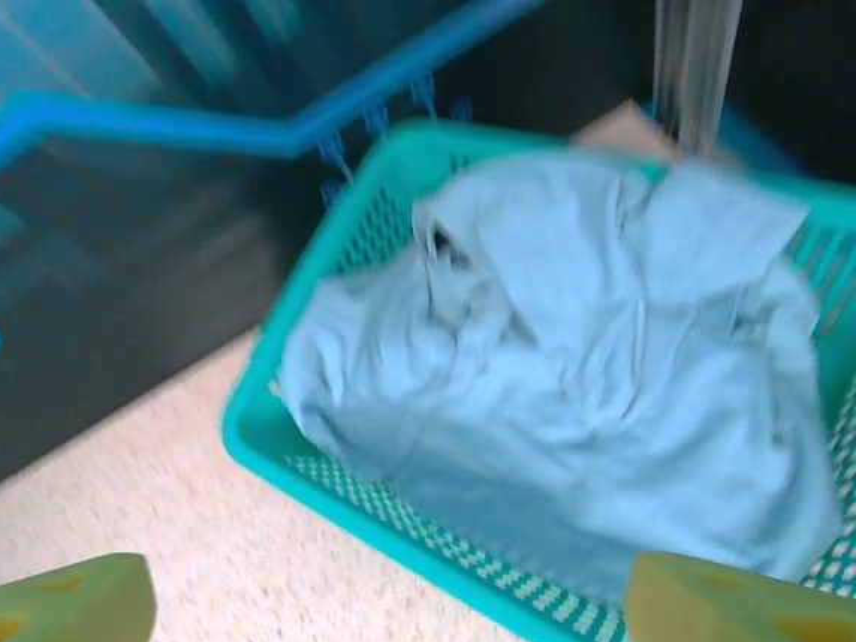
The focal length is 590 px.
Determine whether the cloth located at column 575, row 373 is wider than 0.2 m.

Yep.

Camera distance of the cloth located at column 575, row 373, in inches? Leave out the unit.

13.9

